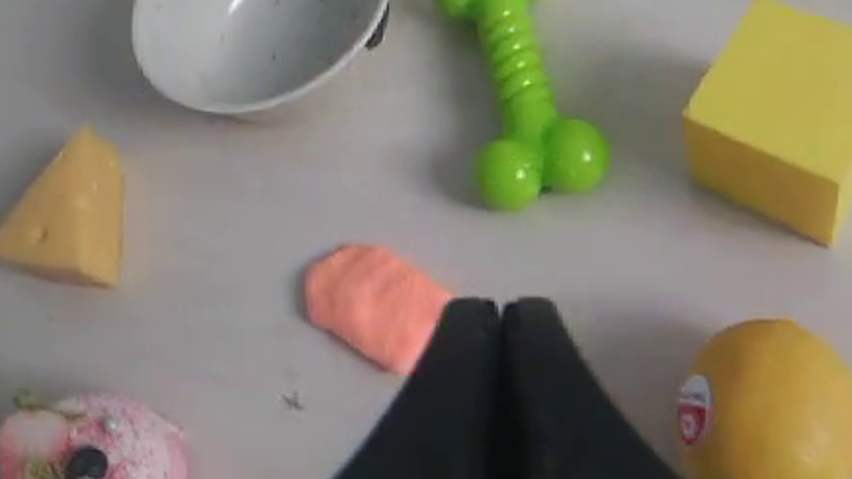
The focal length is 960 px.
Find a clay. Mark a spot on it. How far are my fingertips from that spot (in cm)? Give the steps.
Where the fingertips would meet: at (504, 373), depth: about 12.0 cm
Clay: at (372, 302), depth: about 39.6 cm
Forward = object depth - fingertip depth = 39.6 - 12.0 = 27.6 cm
Right of the fingertips: about -5.1 cm
Down from the fingertips: about 4.8 cm
Straight-line distance = sqrt(forward^2 + right^2 + down^2) = sqrt(27.6^2 + (-5.1)^2 + 4.8^2) = 28.5 cm
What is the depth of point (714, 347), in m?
0.327
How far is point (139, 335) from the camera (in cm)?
42.7
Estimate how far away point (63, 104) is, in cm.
50.3
